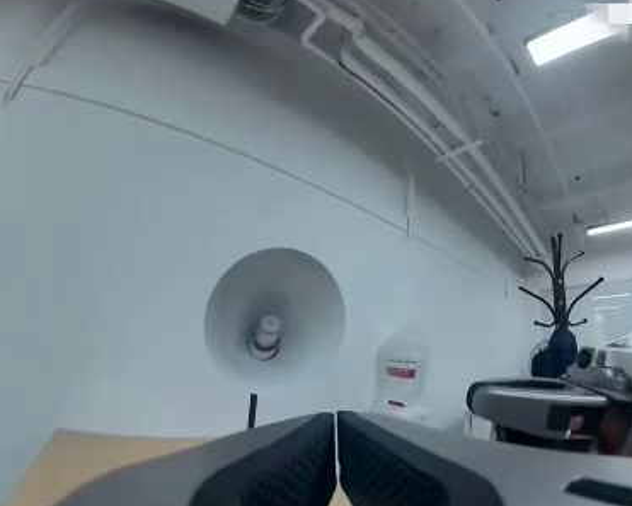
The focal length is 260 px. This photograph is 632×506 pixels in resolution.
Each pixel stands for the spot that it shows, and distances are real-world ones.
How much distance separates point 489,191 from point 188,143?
8.445 feet

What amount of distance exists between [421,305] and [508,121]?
256.1cm

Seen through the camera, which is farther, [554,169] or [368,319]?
[554,169]

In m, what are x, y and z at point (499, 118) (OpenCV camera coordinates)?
(2.137, -1.659, 2.498)

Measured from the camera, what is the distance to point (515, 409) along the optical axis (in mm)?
131

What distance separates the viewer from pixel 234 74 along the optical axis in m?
1.422

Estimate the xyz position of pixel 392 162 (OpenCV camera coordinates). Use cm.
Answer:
(64.5, -78.1, 210.6)

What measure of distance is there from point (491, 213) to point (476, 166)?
29.23 inches

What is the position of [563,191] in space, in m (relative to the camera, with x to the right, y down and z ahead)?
(3.946, -1.114, 3.131)

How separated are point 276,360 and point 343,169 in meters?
1.637

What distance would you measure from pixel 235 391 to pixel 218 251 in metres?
0.650

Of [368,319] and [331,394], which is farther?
[368,319]

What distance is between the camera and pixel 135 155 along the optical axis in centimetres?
103.2

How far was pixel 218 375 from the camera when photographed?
1025mm

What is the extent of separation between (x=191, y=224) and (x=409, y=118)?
1583 mm

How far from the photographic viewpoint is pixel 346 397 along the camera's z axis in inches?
53.20

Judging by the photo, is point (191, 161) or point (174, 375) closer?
point (174, 375)

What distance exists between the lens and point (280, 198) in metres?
1.415

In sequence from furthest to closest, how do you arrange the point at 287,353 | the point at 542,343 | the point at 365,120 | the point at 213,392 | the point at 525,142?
the point at 542,343
the point at 525,142
the point at 365,120
the point at 213,392
the point at 287,353

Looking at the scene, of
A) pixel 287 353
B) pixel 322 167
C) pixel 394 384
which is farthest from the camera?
pixel 322 167

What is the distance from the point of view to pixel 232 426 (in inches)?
38.85

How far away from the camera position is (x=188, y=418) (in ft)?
2.954

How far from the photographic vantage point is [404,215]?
203.4 cm
